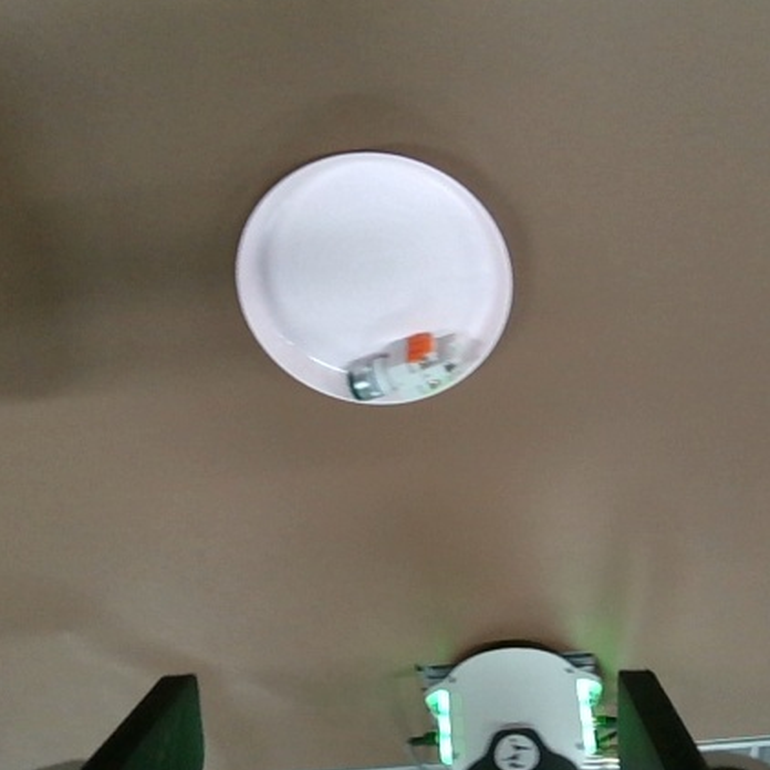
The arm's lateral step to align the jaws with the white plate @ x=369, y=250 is 45 mm left.
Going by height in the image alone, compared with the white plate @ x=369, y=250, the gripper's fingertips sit lower.
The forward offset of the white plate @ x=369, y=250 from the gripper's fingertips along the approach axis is 333 mm.
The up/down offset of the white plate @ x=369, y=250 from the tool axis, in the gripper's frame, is 142 mm up.
